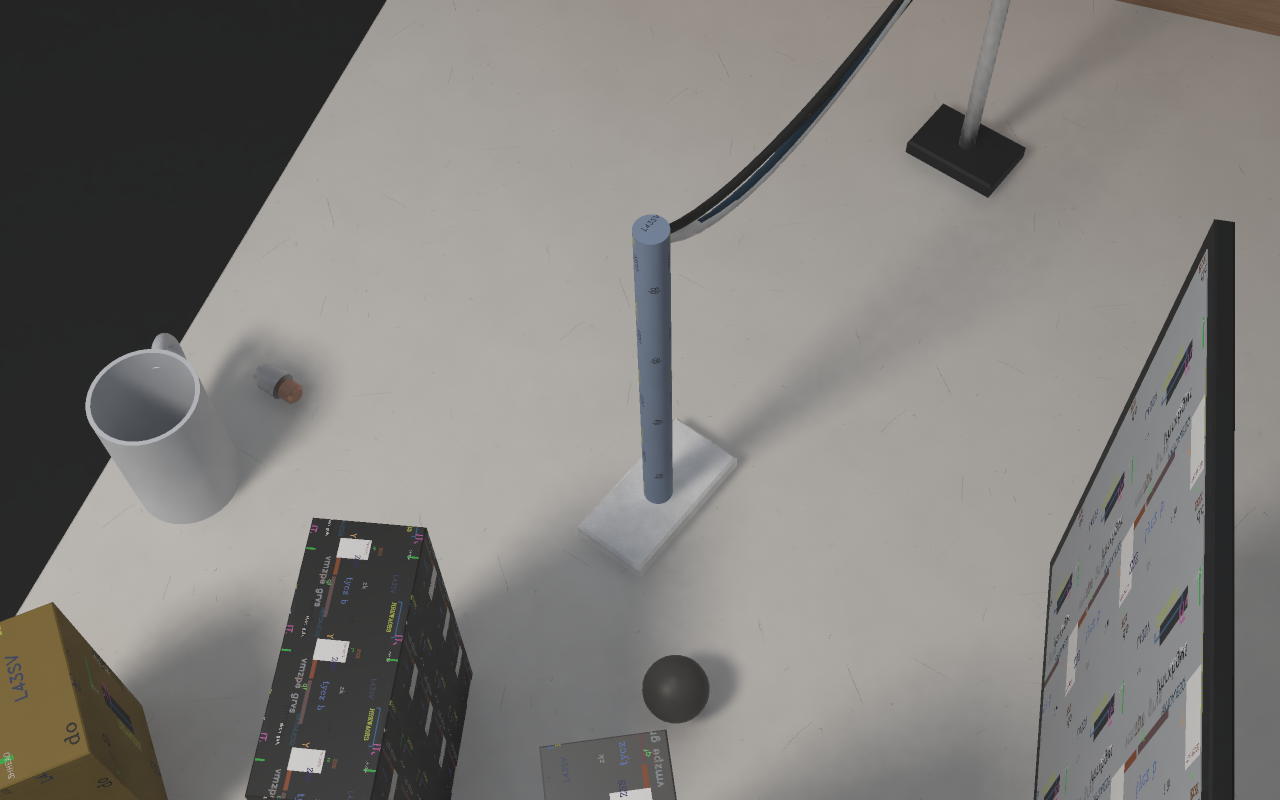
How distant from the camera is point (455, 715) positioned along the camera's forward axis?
94.6 centimetres

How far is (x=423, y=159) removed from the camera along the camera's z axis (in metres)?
1.23

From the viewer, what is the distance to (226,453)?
1044mm

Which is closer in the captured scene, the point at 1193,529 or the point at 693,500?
the point at 1193,529

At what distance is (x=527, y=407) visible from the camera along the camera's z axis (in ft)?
3.62

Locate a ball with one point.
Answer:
(675, 689)

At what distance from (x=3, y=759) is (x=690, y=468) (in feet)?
1.54

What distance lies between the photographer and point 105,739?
0.85 meters

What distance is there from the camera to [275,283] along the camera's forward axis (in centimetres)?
116.6

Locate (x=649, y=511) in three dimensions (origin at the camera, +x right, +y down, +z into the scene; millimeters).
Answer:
(6, 76, 1040)

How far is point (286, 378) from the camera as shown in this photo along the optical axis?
3.621ft

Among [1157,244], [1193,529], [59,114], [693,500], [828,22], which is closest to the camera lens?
[1193,529]

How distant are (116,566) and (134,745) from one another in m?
0.17

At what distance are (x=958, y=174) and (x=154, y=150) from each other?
1.25 metres

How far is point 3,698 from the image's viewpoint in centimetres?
82.0

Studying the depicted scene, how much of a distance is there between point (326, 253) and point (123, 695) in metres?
0.39

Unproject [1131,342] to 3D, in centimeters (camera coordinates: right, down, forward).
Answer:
(36.1, -4.2, 112.0)

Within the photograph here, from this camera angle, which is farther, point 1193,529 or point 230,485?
point 230,485
